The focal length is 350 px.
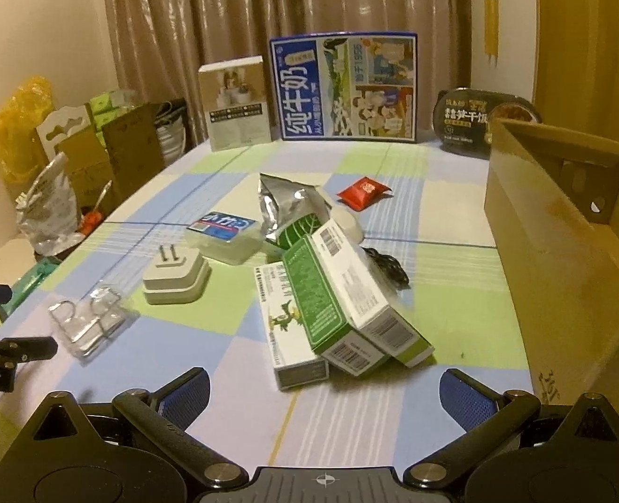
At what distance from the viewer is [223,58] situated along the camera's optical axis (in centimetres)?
146.8

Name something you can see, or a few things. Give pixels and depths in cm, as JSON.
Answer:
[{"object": "checked tablecloth", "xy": [448, 291], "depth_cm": 30.9}]

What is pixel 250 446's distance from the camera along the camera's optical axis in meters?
0.201

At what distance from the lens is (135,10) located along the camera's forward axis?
1395 mm

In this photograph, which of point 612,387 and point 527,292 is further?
point 527,292

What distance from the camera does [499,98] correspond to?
1.698 ft

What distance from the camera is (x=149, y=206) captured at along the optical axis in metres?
0.535

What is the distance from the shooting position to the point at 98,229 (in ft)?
1.629

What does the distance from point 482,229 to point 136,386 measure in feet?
1.308

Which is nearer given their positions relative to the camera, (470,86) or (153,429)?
(153,429)

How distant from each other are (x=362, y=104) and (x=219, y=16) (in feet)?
3.975

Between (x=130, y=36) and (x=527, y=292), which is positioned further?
(x=130, y=36)

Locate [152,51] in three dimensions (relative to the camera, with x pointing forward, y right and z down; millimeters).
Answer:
(1528, -833, -1084)

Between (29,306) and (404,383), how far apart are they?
0.452 m

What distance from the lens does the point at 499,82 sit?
846 millimetres

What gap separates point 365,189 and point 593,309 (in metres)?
0.342

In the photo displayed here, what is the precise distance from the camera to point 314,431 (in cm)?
20.7

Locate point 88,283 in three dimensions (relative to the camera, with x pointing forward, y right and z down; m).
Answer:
(0.379, -0.277, 0.034)
